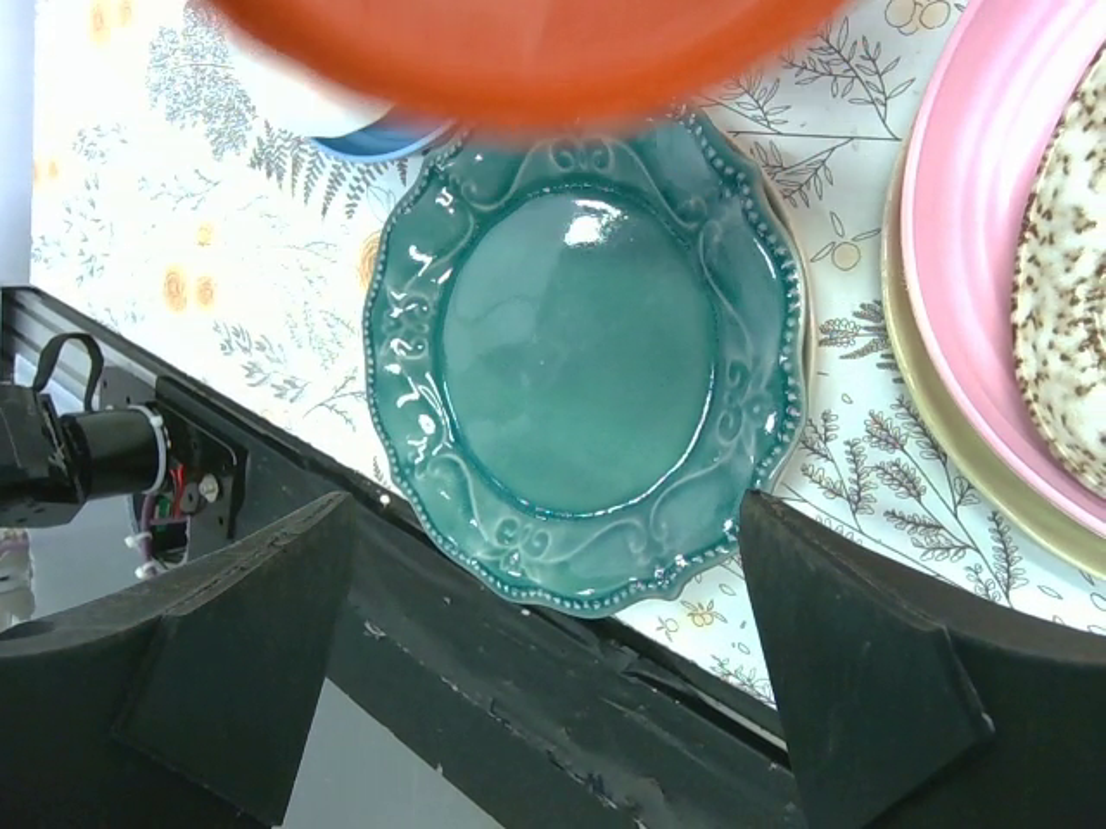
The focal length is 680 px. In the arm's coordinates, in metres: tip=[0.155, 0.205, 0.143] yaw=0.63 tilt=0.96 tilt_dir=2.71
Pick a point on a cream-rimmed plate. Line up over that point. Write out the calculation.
Cream-rimmed plate: pixel (1042, 522)
Where the gripper would land: (721, 459)
Error right in the picture ~ 0.090 m
Error up in the picture ~ -0.012 m
Picture right, in the arm's axes = (cos(yaw), sin(yaw)) = (cos(0.63), sin(0.63)) = (0.808, 0.589)
Picture up, in the arm's axes = (-sin(yaw), cos(yaw)) = (-0.589, 0.808)
Move = error right * picture right + error up * picture up = 0.090 * (0.808, 0.589) + (-0.012) * (-0.589, 0.808) = (0.080, 0.043) m
Target = tip + move = (0.155, 0.205) + (0.080, 0.043) = (0.235, 0.248) m
Length of the move = sqrt(0.080**2 + 0.043**2) = 0.091 m
Lined up to begin with (within 0.02 m)? 0.091 >= 0.02, so no
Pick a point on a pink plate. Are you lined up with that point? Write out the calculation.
Pink plate: pixel (1015, 59)
Where the gripper would land: (721, 459)
Error right in the picture ~ 0.079 m
Error up in the picture ~ 0.113 m
Picture right, in the arm's axes = (cos(yaw), sin(yaw)) = (cos(0.63), sin(0.63)) = (0.808, 0.589)
Picture up, in the arm's axes = (-sin(yaw), cos(yaw)) = (-0.589, 0.808)
Move = error right * picture right + error up * picture up = 0.079 * (0.808, 0.589) + 0.113 * (-0.589, 0.808) = (-0.003, 0.138) m
Target = tip + move = (0.155, 0.205) + (-0.003, 0.138) = (0.152, 0.343) m
Length of the move = sqrt((-0.003)**2 + 0.138**2) = 0.138 m
Lined up (within 0.02 m)? 0.138 >= 0.02, so no
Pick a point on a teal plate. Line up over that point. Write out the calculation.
Teal plate: pixel (584, 306)
Where the gripper would land: (721, 459)
Error right in the picture ~ -0.061 m
Error up in the picture ~ 0.056 m
Picture right, in the arm's axes = (cos(yaw), sin(yaw)) = (cos(0.63), sin(0.63)) = (0.808, 0.589)
Picture up, in the arm's axes = (-sin(yaw), cos(yaw)) = (-0.589, 0.808)
Move = error right * picture right + error up * picture up = -0.061 * (0.808, 0.589) + 0.056 * (-0.589, 0.808) = (-0.082, 0.009) m
Target = tip + move = (0.155, 0.205) + (-0.082, 0.009) = (0.073, 0.214) m
Length of the move = sqrt((-0.082)**2 + 0.009**2) = 0.082 m
Lined up to begin with (within 0.02 m)? 0.082 >= 0.02, so no
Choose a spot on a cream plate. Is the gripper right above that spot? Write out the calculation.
Cream plate: pixel (1061, 251)
Where the gripper would land: (721, 459)
Error right in the picture ~ 0.091 m
Error up in the picture ~ 0.062 m
Picture right, in the arm's axes = (cos(yaw), sin(yaw)) = (cos(0.63), sin(0.63)) = (0.808, 0.589)
Picture up, in the arm's axes = (-sin(yaw), cos(yaw)) = (-0.589, 0.808)
Move = error right * picture right + error up * picture up = 0.091 * (0.808, 0.589) + 0.062 * (-0.589, 0.808) = (0.037, 0.104) m
Target = tip + move = (0.155, 0.205) + (0.037, 0.104) = (0.192, 0.309) m
Length of the move = sqrt(0.037**2 + 0.104**2) = 0.110 m
Lined up (within 0.02 m)? 0.110 >= 0.02, so no
